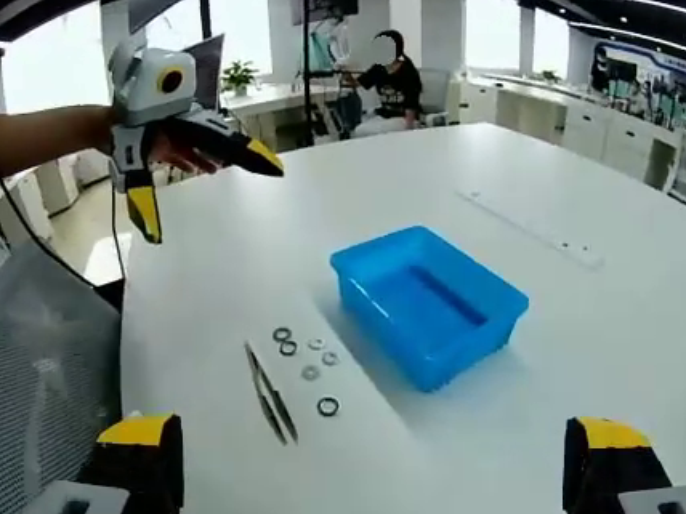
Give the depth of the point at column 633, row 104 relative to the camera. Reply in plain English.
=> The image puts the point at column 633, row 104 at a depth of 116.8 in.
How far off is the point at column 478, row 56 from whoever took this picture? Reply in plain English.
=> The point at column 478, row 56 is at a depth of 160.7 in.
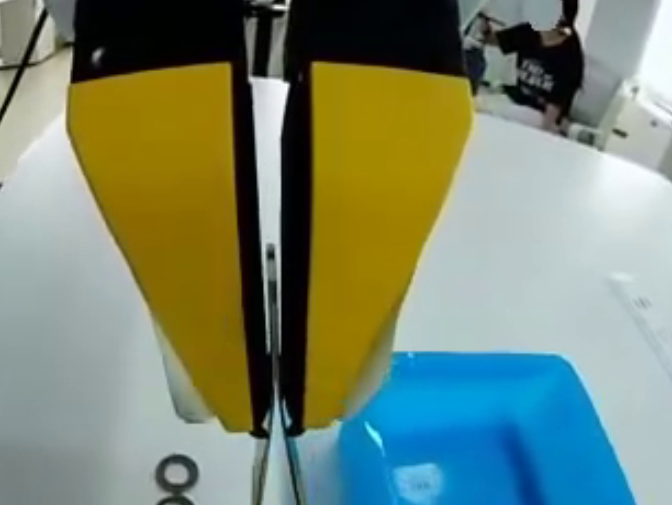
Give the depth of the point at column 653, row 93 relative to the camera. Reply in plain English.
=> The image puts the point at column 653, row 93 at a depth of 134.9 in.
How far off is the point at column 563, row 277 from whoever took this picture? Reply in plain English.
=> The point at column 563, row 277 is at a depth of 15.1 in.
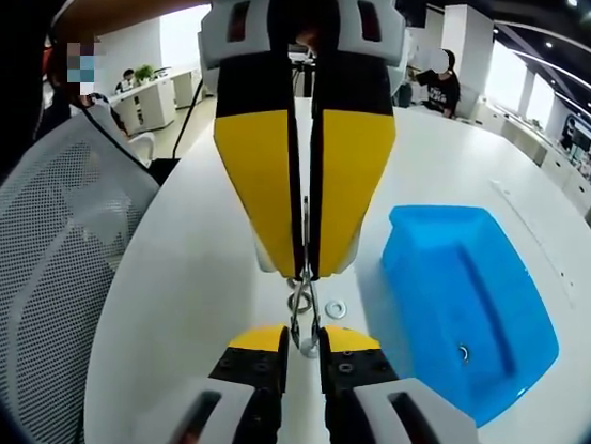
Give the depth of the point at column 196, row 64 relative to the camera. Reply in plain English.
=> The image puts the point at column 196, row 64 at a depth of 125.4 in.
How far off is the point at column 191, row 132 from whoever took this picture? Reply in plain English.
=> The point at column 191, row 132 is at a depth of 93.7 in.
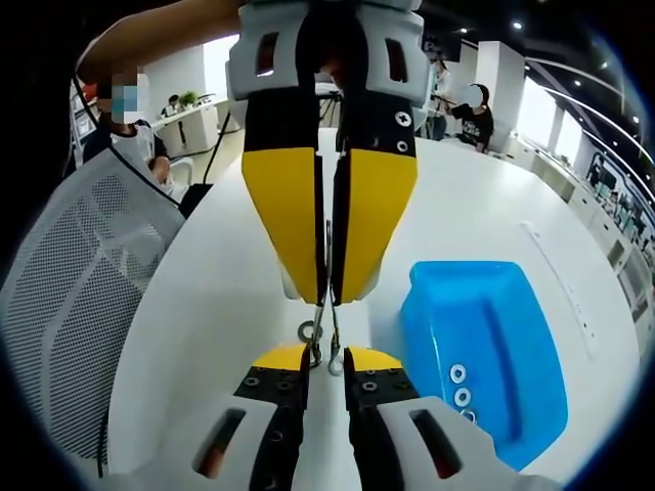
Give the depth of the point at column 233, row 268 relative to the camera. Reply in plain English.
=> The image puts the point at column 233, row 268 at a depth of 7.9 in.
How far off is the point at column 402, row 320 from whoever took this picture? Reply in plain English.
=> The point at column 402, row 320 is at a depth of 6.5 in.
